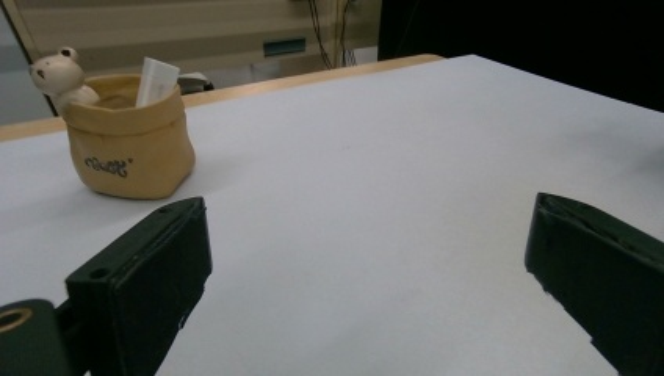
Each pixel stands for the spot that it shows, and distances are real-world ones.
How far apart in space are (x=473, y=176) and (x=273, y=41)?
1.380 meters

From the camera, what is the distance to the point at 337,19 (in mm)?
1585

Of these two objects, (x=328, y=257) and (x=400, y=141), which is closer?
(x=328, y=257)

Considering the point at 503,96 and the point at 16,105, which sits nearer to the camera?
the point at 503,96

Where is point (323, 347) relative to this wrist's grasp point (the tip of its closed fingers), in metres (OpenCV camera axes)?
(-0.014, 0.076, 0.065)

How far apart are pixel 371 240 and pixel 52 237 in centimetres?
22.2

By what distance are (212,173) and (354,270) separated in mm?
160

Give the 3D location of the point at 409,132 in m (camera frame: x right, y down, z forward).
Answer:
(0.087, -0.063, 0.381)

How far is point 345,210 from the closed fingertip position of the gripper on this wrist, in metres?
0.155

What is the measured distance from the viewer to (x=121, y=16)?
1.136m

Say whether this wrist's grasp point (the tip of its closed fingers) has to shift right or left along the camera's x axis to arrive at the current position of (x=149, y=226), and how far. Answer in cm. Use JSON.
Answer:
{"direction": "left", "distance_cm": 4.9}

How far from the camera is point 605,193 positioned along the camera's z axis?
30.1cm

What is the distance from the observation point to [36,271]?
0.686ft

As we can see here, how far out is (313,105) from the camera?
43.2cm

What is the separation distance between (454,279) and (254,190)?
0.169 m

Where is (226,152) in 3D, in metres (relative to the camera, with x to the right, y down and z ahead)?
(-0.103, -0.035, 0.330)

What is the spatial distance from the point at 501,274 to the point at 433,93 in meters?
0.326

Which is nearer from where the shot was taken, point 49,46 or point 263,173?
point 263,173

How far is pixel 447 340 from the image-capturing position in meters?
0.184

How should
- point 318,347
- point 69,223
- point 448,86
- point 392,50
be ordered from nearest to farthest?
point 318,347
point 69,223
point 448,86
point 392,50

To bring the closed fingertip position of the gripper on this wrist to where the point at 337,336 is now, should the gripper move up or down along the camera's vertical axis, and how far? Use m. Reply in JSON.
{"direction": "down", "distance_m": 0.072}

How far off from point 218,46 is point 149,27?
0.835ft

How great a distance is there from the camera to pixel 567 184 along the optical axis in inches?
12.24

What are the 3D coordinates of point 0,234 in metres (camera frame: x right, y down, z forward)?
(-0.229, 0.032, 0.233)

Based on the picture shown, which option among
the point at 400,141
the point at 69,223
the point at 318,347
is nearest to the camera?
the point at 318,347

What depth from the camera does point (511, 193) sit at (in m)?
0.295

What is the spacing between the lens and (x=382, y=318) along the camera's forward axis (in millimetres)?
193
